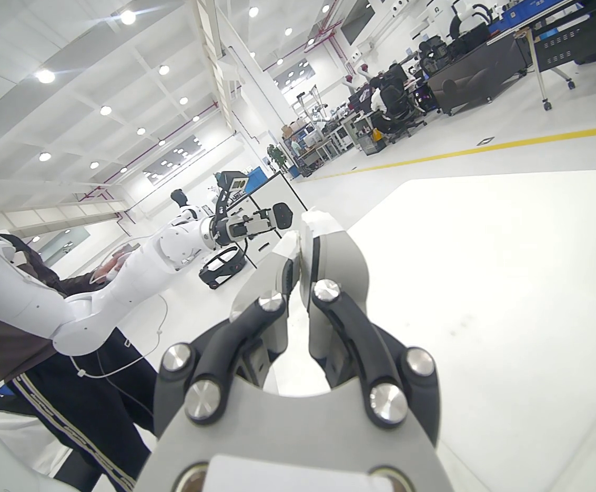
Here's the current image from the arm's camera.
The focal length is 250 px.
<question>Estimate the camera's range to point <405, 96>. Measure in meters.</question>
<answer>4.50 metres</answer>
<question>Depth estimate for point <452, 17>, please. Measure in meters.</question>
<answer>2.90 metres</answer>
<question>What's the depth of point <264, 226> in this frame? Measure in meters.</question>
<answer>0.53 metres</answer>
